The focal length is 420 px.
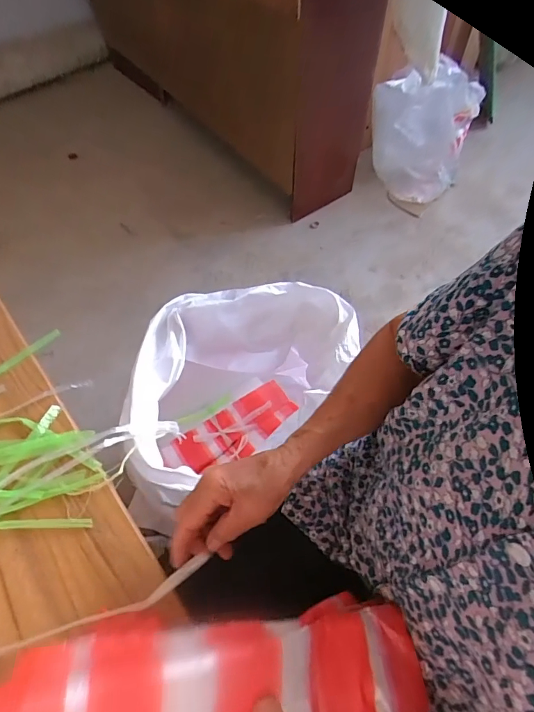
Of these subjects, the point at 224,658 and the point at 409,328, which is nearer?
the point at 224,658

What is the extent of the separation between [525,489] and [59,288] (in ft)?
3.651

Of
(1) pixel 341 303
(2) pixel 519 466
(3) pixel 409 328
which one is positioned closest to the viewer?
(2) pixel 519 466

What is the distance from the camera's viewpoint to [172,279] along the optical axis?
1100 millimetres

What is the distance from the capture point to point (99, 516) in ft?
1.410

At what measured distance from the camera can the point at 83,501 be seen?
1.426ft

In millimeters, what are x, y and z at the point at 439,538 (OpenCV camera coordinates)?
(128, 136, 313)

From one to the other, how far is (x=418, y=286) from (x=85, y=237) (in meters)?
0.914

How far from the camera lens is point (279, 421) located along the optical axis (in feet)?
2.745

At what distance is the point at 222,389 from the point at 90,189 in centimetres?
76.4

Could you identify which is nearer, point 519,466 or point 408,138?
point 519,466

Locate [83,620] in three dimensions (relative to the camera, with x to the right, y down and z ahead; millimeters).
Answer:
(-163, 235, 373)

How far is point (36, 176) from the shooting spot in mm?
1289

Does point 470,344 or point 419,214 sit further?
point 419,214

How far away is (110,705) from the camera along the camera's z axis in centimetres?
24.4

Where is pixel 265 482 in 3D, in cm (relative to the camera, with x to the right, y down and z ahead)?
(-0.2, 11.0, 36.7)

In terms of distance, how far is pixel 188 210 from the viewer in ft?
3.936

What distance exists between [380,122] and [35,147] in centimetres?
106.7

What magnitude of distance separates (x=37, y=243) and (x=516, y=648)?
1.368m

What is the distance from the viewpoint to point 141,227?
1.193 meters

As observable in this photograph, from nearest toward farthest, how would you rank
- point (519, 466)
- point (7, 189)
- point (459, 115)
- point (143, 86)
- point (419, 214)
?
point (519, 466)
point (459, 115)
point (419, 214)
point (7, 189)
point (143, 86)

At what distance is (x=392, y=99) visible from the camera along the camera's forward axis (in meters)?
0.980

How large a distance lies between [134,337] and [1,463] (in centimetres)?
65.2
